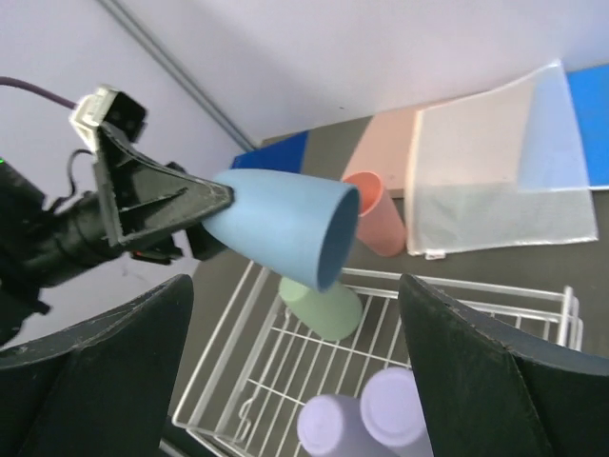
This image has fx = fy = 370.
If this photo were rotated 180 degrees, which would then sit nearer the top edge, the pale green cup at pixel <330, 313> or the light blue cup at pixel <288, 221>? The pale green cup.
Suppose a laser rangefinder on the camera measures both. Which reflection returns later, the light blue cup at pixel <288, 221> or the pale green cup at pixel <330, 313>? The pale green cup.
